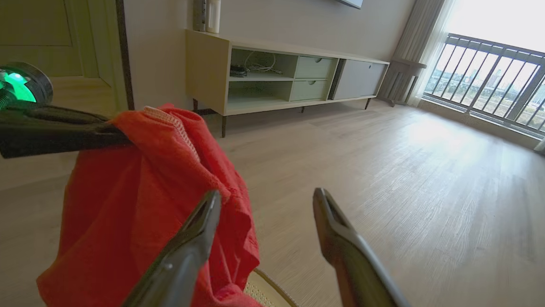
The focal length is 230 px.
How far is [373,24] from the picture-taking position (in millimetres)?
2559

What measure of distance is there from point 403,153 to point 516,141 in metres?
2.14

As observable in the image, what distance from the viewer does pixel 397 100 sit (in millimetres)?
3183

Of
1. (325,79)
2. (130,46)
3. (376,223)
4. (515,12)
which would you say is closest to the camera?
(376,223)

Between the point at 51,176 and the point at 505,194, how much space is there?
7.673 ft

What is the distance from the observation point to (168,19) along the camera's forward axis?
1288mm

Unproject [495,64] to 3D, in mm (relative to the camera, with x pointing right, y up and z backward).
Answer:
(2754, 1096, -2891)

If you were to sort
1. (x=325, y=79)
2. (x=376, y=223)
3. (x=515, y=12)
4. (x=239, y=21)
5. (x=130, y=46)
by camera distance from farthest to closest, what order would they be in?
(x=515, y=12) > (x=325, y=79) > (x=239, y=21) > (x=130, y=46) > (x=376, y=223)

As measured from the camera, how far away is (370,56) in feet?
9.20

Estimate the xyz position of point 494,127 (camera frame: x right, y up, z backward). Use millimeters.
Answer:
(2659, 309, -2812)

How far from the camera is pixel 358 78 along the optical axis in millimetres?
2117

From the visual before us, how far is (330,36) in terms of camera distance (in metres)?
2.19

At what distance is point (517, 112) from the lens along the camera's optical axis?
9.315ft

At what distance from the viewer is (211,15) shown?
4.422 feet

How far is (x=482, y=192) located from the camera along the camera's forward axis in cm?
138.5

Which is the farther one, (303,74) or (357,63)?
(357,63)

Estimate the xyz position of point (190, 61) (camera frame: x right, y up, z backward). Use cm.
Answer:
(-49.7, 56.1, -140.8)

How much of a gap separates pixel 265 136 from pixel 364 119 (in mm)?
1211

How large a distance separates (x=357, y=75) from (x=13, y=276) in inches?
90.72

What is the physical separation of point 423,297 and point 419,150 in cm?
137.7

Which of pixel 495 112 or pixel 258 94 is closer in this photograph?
pixel 258 94

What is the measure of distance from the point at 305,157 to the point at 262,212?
57.2 cm
